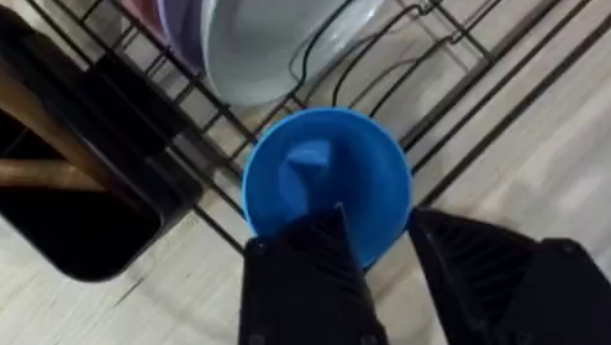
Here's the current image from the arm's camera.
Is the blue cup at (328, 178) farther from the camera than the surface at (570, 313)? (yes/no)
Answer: yes
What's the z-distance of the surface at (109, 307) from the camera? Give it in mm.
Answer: Somewhere near 320 millimeters.
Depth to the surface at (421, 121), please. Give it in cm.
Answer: It's roughly 32.5 centimeters from the lens.
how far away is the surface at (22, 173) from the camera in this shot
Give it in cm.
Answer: About 20.0 centimeters from the camera.
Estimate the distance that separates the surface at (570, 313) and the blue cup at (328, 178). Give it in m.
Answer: Just about 0.178 meters.
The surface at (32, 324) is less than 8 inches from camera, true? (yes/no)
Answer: no
